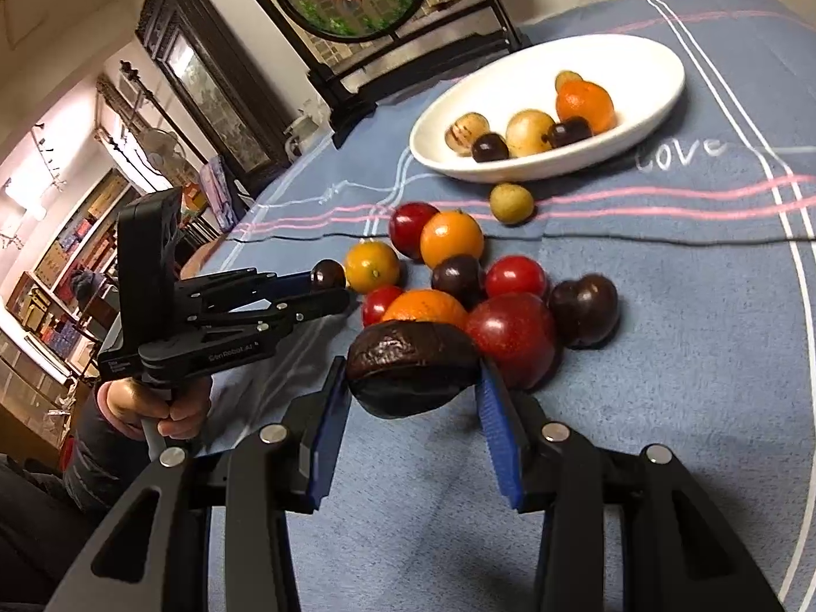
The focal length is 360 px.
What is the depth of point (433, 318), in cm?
15.3
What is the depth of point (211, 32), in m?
1.172
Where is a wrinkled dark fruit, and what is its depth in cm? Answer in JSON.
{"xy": [412, 367], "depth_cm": 10.1}
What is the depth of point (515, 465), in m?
0.066
